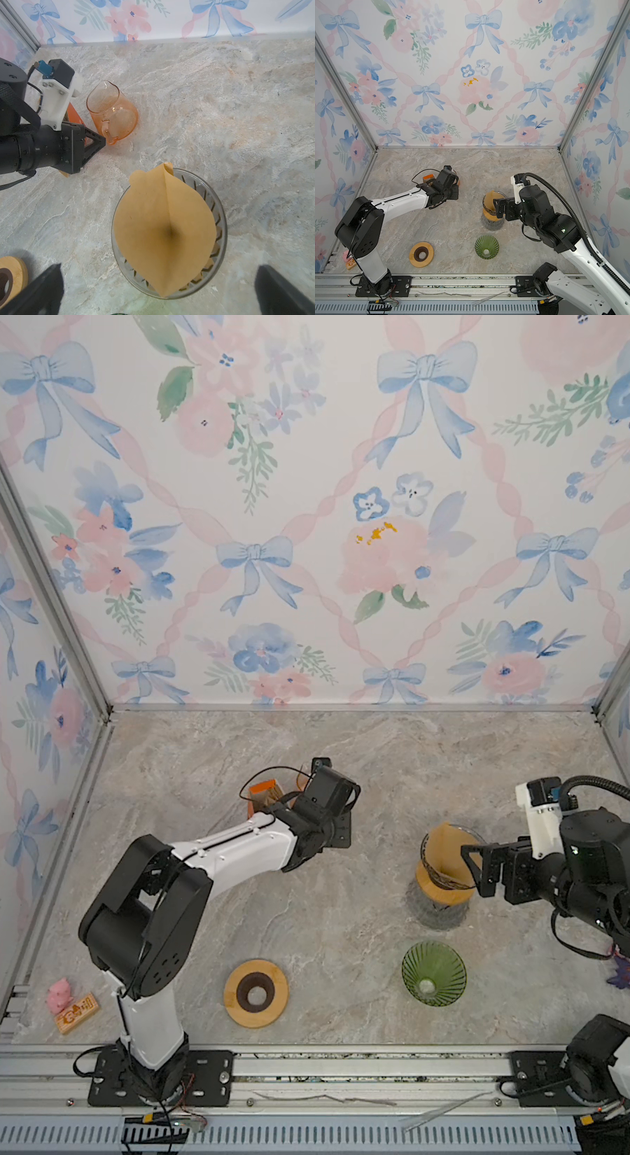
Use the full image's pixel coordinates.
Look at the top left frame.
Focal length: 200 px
<question>Does the hand's line of travel pass the brown paper coffee filter at [161, 230] at a distance of 0.045 meters or less? (yes/no)</question>
<answer>no</answer>
<question>What's the distance from my viewpoint to the brown paper coffee filter at [161, 230] (metres)? No need to be exact.</question>
<answer>0.24</answer>
